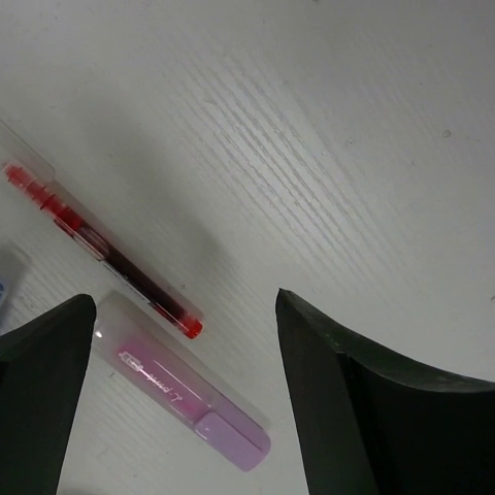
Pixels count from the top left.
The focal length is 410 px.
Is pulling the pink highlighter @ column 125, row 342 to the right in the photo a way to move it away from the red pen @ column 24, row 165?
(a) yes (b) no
a
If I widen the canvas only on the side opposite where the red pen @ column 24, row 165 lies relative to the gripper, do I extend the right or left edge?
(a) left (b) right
b
